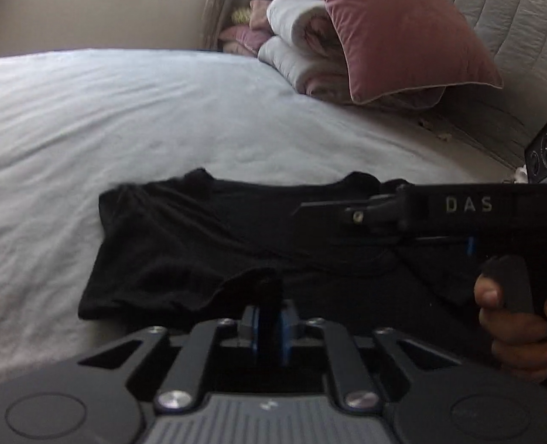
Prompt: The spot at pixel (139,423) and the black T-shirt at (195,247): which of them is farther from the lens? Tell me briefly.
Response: The black T-shirt at (195,247) is further away.

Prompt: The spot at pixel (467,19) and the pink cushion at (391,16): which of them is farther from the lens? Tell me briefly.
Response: The spot at pixel (467,19) is further away.

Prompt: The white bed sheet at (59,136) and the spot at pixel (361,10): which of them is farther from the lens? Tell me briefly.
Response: The spot at pixel (361,10) is further away.

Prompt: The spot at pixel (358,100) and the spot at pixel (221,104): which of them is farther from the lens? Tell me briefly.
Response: The spot at pixel (358,100) is further away.

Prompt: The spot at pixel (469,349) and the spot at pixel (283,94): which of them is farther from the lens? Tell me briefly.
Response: The spot at pixel (283,94) is further away.

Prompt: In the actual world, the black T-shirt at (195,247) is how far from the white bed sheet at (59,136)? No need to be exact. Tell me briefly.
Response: Just about 0.26 metres.

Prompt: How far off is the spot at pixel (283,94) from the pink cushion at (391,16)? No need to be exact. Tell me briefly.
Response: Straight line: 0.32 metres.

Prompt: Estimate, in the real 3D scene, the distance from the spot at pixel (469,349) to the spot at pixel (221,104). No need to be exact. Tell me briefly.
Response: It's about 0.51 metres.

